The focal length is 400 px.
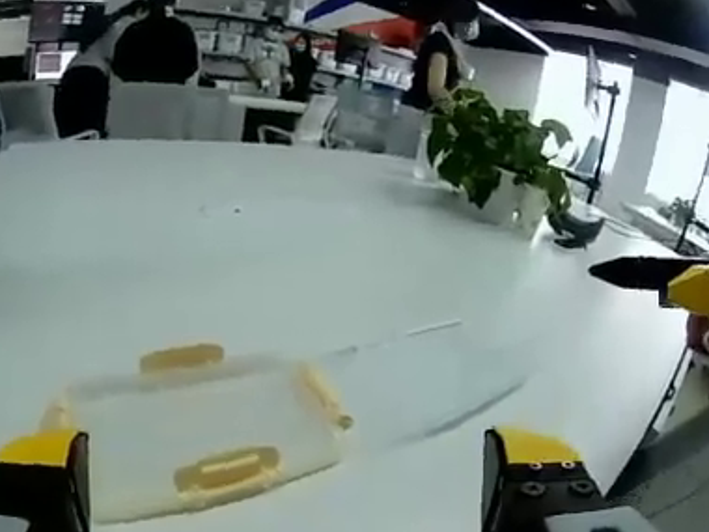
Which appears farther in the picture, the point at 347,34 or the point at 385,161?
the point at 347,34

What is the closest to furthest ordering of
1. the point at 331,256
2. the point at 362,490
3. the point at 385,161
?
the point at 362,490 → the point at 331,256 → the point at 385,161

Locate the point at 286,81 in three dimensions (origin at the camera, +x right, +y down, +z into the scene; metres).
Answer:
(-0.800, -2.284, 4.468)

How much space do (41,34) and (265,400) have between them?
11.156 feet

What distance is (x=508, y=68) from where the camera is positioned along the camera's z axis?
18.376 ft

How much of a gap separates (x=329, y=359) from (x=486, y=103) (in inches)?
31.90

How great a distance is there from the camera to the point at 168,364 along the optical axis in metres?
0.253

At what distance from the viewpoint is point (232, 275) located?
42.1 cm

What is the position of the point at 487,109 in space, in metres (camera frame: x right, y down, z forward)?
(0.329, -0.368, 0.859)

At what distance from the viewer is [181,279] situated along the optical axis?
0.391m

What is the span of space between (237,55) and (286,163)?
4.637 m

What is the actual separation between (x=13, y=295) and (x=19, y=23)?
5.139 meters

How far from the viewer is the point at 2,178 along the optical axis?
1.740 ft

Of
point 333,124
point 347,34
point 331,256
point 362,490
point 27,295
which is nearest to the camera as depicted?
point 362,490

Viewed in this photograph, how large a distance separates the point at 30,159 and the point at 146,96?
66.9 centimetres

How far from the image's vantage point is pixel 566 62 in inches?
188.48

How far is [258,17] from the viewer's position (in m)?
4.664

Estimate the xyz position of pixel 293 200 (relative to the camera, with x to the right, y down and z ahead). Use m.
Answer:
(-0.110, -0.119, 0.711)

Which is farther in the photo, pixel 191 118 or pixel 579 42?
pixel 579 42

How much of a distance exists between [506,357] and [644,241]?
134.4cm

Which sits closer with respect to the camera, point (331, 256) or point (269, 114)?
point (331, 256)

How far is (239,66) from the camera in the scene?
4615 mm

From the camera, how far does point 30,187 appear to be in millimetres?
518
